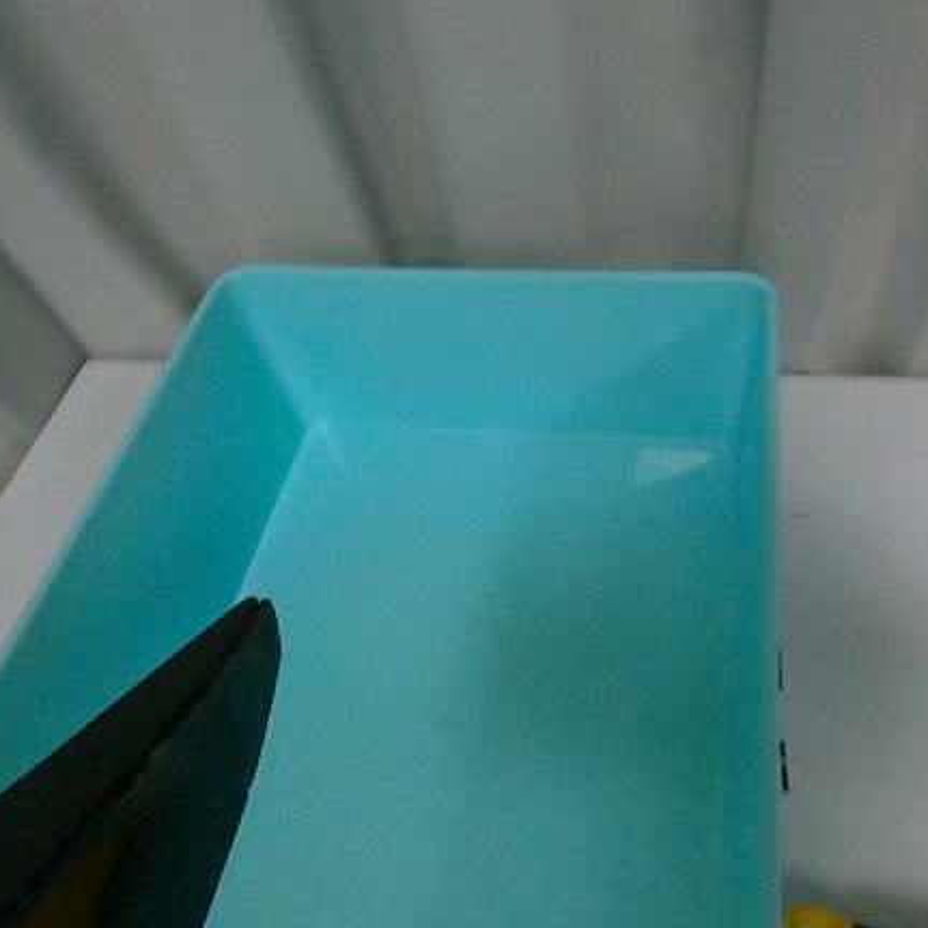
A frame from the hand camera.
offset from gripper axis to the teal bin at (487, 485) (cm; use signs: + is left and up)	3.1, -16.7
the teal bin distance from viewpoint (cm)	42.1
